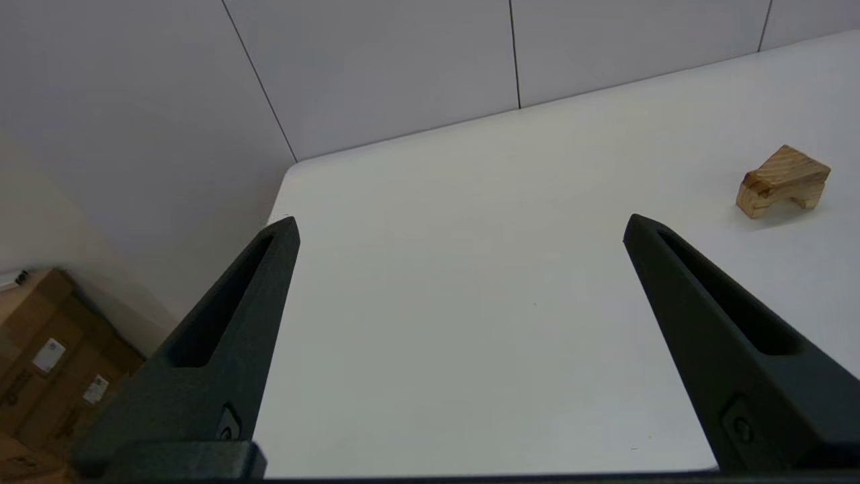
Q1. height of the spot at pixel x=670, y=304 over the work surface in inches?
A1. Roughly 9.1 inches.

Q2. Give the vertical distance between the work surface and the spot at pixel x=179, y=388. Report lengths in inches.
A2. Roughly 10.4 inches.

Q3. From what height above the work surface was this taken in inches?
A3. Roughly 12.5 inches.

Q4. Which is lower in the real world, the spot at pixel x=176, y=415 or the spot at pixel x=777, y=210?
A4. The spot at pixel x=777, y=210.

